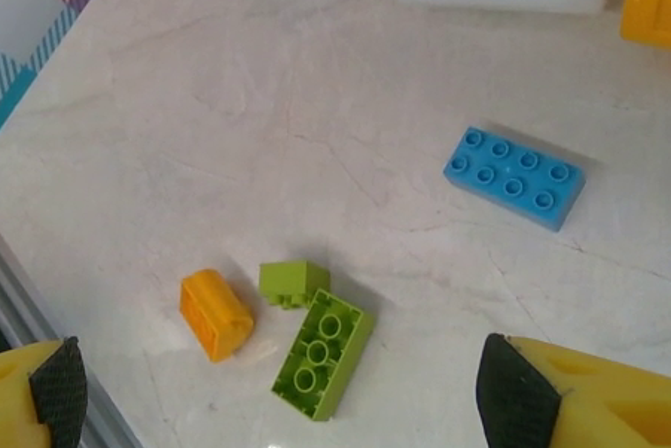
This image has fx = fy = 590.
<question>To move the long green brick at [323, 353] onto the spot of the flat blue eight-stud brick at [514, 176] by the shortest path, which way does it go in the image, right or left?</question>
<answer>right</answer>
<question>Suppose the image were accidentally flipped top-to-bottom. On which side of centre would the orange brick at [216, 314] then be, right or left?</question>
<answer>left</answer>
<question>Using the usual image convention with the origin at the top-left corner, which has a smaller row index: the small green brick at [293, 280] or the flat blue eight-stud brick at [514, 176]?</question>
<answer>the flat blue eight-stud brick</answer>
<question>If the image is given a quarter turn counterclockwise, would the small green brick at [293, 280] end up above or below the flat blue eight-stud brick at [514, 176]?</question>
<answer>below</answer>
<question>Which way does the long green brick at [323, 353] slide in the picture if it's pulled toward the orange brick at [216, 314], left or right?</question>
<answer>left</answer>
